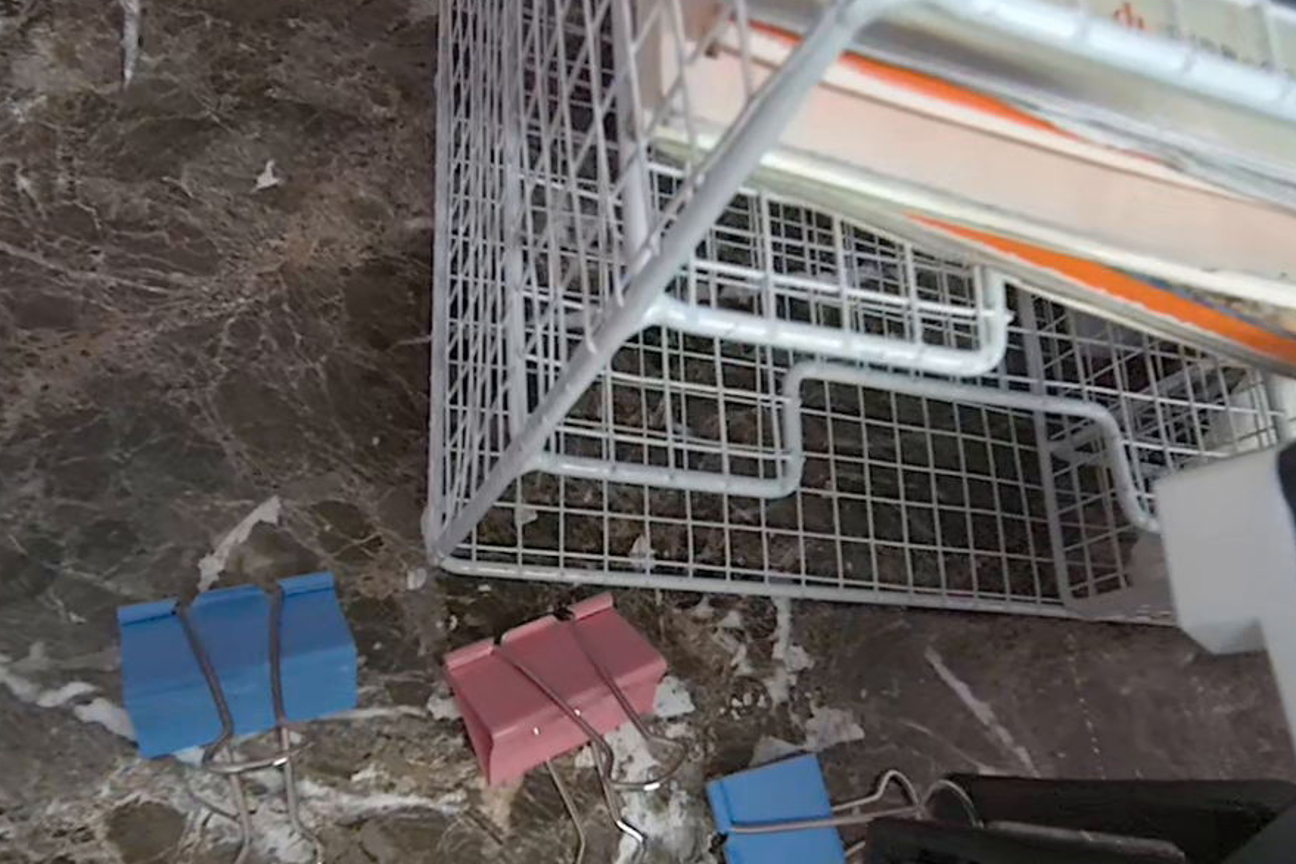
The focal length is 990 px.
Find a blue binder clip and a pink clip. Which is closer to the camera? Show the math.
Blue binder clip: at (235, 664), depth ≈ 22.4 cm
Pink clip: at (550, 683), depth ≈ 25.0 cm
Compare the depths: 22.4 < 25.0
Closer to the camera: blue binder clip
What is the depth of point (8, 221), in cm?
25.1
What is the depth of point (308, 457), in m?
0.264
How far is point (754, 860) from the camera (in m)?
0.277
